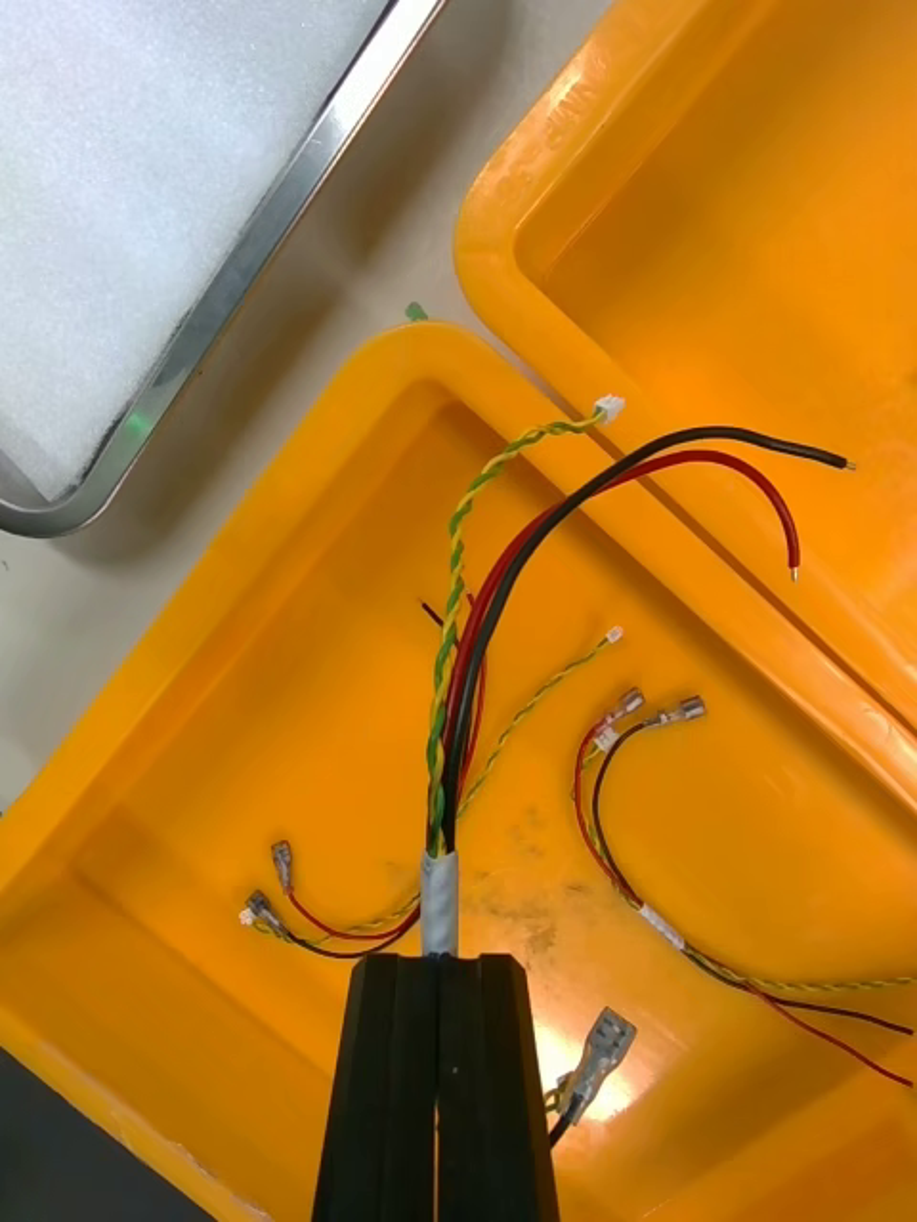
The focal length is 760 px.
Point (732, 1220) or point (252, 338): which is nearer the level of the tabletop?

Point (252, 338) is lower.

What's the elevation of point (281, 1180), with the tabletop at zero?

It's 6.2 cm up.

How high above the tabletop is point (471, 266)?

Its height is 7.1 cm.

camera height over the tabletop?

The camera is at 27.2 cm.

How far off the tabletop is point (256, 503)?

It's 7.0 cm up.

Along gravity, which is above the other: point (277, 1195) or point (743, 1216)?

It's point (277, 1195).

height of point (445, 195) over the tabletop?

Its height is 0.0 cm.

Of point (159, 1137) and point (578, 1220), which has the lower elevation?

Point (578, 1220) is lower.

